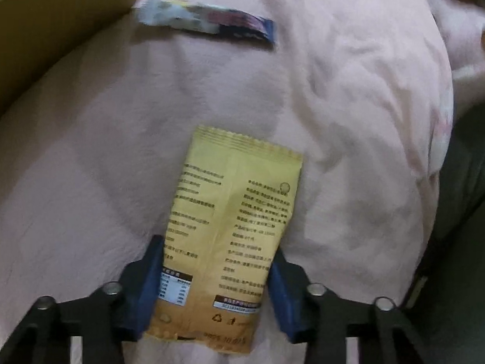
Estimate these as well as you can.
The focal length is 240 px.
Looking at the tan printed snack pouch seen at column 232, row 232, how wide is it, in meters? Approx. 0.047m.
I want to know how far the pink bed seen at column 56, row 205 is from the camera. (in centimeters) Approx. 8.7cm.
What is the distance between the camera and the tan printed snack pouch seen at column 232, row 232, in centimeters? Approx. 9.8cm.
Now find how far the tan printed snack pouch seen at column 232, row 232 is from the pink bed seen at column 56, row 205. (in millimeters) Approx. 77mm.
